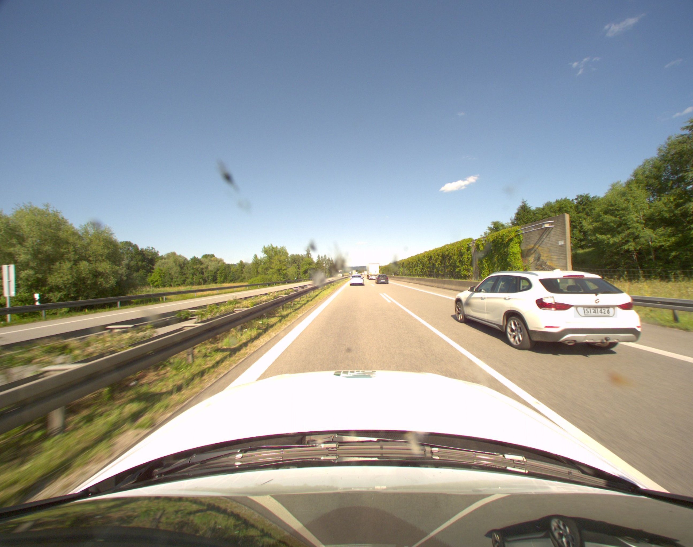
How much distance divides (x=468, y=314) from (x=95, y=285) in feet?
123

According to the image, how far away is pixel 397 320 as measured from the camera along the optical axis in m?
8.16

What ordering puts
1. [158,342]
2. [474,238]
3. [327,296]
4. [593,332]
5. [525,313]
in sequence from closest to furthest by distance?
[158,342]
[593,332]
[525,313]
[327,296]
[474,238]

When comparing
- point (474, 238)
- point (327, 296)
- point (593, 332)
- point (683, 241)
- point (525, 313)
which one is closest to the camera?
point (593, 332)

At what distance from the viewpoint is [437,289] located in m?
23.2

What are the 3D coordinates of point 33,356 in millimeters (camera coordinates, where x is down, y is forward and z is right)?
(977, 3045, -3732)

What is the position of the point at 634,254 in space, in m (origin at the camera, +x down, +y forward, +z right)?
(-2.08, 31.63, 34.55)

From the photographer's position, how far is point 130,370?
2.94m

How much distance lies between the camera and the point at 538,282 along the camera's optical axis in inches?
190

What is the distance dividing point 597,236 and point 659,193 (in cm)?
686

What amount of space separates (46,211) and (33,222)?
6.98 meters

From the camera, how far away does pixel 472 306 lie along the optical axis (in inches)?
278

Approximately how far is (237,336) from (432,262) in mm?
32222

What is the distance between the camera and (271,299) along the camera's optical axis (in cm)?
840

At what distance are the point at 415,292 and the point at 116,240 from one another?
3475cm

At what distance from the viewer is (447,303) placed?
12631 mm

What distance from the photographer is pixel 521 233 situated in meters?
16.3

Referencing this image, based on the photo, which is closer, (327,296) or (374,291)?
(327,296)

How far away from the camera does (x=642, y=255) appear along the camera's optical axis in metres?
30.2

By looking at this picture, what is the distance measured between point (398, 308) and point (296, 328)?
16.4 feet

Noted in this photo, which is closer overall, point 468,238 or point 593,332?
point 593,332

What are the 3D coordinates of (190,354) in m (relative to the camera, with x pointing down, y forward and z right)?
(1.42, 4.55, -2.82)

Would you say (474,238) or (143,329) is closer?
(143,329)
